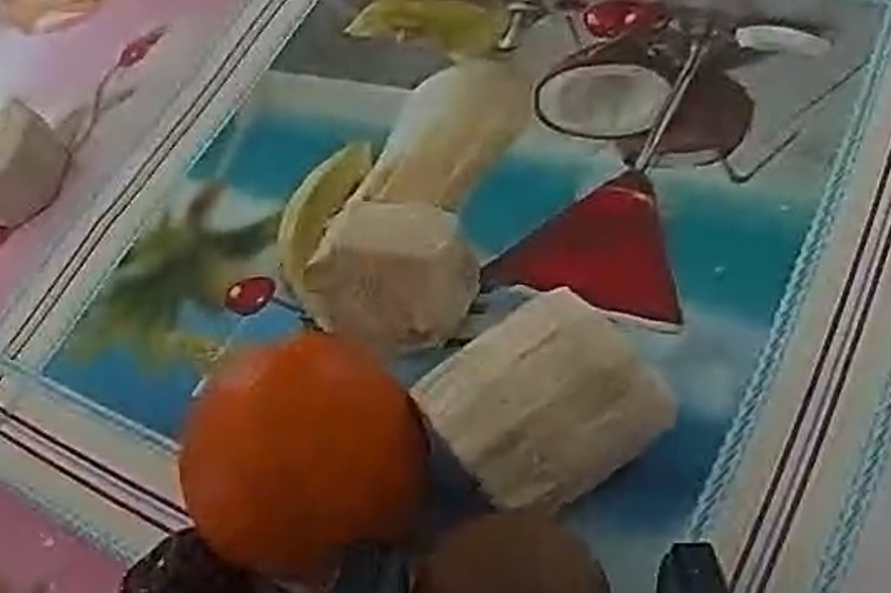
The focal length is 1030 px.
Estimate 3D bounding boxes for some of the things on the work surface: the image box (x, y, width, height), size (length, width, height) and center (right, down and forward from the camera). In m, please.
1. beige root chunk: [413, 288, 263, 222]; [0.026, 0.021, 0.024]; [0.015, 0.018, 0.134] m

